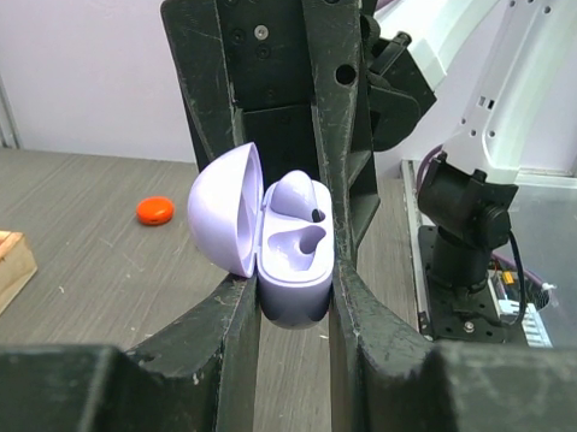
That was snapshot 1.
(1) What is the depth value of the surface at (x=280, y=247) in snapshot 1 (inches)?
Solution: Depth: 5.1 inches.
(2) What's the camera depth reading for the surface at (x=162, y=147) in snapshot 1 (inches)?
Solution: Roughly 33.0 inches from the viewpoint.
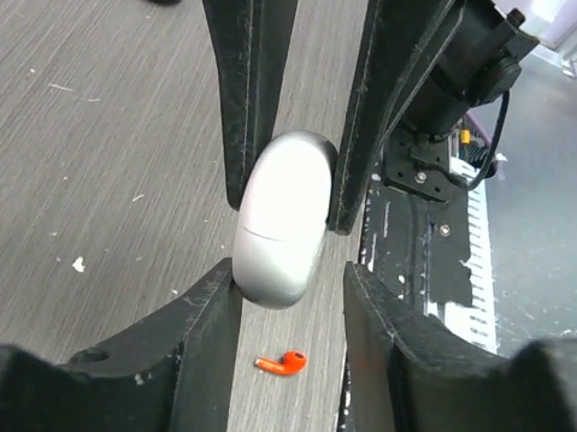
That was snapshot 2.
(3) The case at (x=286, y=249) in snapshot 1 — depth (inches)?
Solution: Around 5.1 inches.
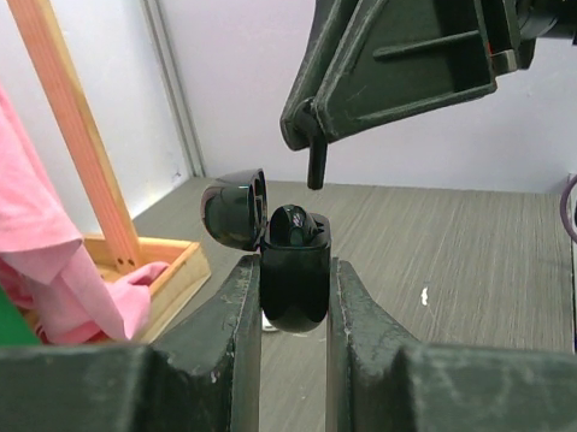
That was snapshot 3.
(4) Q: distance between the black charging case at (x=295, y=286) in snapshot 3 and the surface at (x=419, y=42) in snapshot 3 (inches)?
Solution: approx 4.3 inches
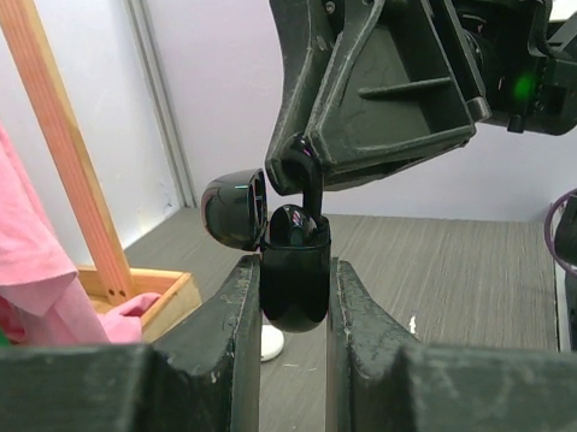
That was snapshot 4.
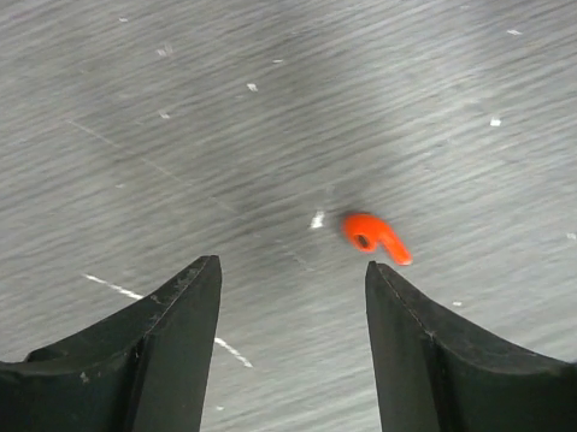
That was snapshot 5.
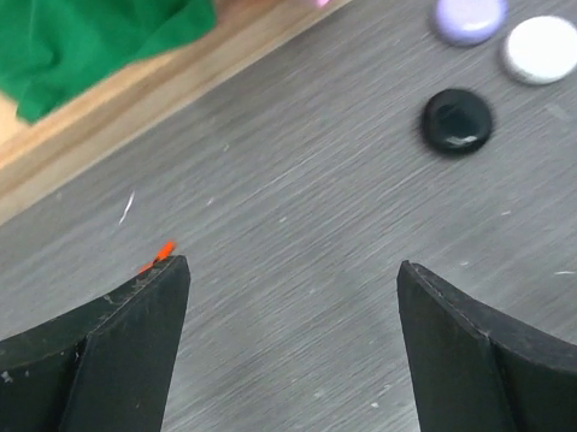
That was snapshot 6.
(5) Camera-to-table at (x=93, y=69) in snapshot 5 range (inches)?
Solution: The camera is 6.8 inches from the table at (x=93, y=69) in snapshot 5.
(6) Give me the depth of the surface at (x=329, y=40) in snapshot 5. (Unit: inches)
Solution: 6.8 inches.
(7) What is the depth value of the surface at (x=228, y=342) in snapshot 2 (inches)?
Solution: I'd estimate 4.7 inches.
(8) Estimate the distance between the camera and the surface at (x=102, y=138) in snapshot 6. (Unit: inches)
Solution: About 13.3 inches.
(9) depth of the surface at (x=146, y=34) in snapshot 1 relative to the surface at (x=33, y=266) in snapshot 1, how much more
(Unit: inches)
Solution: The surface at (x=146, y=34) in snapshot 1 is 7.5 inches farther back.
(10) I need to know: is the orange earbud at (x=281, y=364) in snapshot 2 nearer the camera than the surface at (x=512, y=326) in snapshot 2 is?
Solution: Yes
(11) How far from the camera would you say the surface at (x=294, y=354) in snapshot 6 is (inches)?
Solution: It's about 11.6 inches away.
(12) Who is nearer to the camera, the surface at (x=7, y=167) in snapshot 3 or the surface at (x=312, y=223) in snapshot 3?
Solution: Should be the surface at (x=312, y=223) in snapshot 3.
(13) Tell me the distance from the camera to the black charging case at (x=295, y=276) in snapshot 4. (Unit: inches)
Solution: The black charging case at (x=295, y=276) in snapshot 4 sits about 4.9 inches away.
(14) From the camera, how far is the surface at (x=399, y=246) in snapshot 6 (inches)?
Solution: The camera is 12.1 inches from the surface at (x=399, y=246) in snapshot 6.
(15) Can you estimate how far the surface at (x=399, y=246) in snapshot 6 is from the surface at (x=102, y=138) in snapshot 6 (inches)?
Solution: That's roughly 8.7 inches.
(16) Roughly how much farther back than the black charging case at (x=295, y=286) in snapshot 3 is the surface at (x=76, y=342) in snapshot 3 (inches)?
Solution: The surface at (x=76, y=342) in snapshot 3 is farther by 13.3 inches.
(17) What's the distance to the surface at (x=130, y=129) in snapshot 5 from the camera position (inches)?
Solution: Roughly 7.0 inches.
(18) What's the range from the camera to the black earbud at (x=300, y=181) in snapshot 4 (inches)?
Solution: It's 5.7 inches away.
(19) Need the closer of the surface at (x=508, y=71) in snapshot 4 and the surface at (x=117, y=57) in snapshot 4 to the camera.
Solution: The surface at (x=508, y=71) in snapshot 4 is the nearer one.
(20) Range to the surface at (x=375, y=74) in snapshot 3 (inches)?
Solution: It's about 6.5 inches away.
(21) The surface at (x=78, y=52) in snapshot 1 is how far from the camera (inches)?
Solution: Somewhere near 30.4 inches.
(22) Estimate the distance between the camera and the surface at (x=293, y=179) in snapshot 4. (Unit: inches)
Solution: It's about 5.8 inches away.
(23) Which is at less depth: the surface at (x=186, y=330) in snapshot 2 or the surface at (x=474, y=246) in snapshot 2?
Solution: The nearer one is the surface at (x=186, y=330) in snapshot 2.
